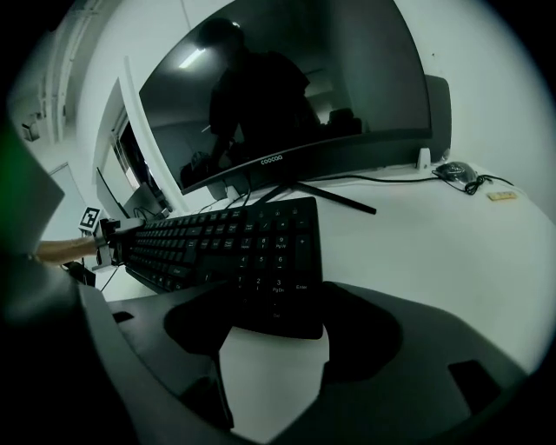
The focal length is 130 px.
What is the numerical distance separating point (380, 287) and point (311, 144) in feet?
0.75

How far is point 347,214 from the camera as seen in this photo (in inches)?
8.41

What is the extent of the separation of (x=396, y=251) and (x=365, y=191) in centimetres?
15.6

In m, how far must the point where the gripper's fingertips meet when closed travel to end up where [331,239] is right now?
0.12

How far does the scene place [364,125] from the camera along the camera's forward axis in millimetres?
165

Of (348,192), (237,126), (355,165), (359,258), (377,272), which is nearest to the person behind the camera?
(377,272)

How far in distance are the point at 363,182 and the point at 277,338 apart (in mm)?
329

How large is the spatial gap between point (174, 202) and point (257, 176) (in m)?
0.63

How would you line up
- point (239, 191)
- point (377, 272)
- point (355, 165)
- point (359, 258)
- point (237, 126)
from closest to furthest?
1. point (377, 272)
2. point (359, 258)
3. point (237, 126)
4. point (355, 165)
5. point (239, 191)

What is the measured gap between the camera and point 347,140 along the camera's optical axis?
0.19 metres

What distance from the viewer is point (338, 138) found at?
19.0cm

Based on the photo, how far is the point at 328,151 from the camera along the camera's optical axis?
0.967ft

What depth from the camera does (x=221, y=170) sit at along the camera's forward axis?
27.9 cm

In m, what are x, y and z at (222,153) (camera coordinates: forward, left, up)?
(0.253, 0.121, 0.139)

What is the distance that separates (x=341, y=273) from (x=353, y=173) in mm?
282

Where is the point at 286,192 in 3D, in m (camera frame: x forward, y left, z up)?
(0.355, -0.019, 0.070)

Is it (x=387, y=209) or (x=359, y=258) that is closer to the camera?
(x=359, y=258)

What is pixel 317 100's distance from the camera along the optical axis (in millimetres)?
162

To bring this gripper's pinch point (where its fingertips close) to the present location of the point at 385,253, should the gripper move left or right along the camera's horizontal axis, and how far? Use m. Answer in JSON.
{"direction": "right", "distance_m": 0.138}

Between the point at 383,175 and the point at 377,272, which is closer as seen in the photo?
the point at 377,272

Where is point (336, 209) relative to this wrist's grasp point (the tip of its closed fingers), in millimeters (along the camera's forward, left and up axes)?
(125, -113, 68)

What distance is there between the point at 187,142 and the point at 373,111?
15.06 inches

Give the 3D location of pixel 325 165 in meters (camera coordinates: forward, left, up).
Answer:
(0.320, -0.120, 0.138)

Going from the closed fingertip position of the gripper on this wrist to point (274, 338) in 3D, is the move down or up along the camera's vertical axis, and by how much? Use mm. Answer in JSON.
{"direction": "down", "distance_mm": 66}

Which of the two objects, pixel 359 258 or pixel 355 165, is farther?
pixel 355 165

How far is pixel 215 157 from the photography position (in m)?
0.26

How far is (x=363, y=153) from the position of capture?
278 millimetres
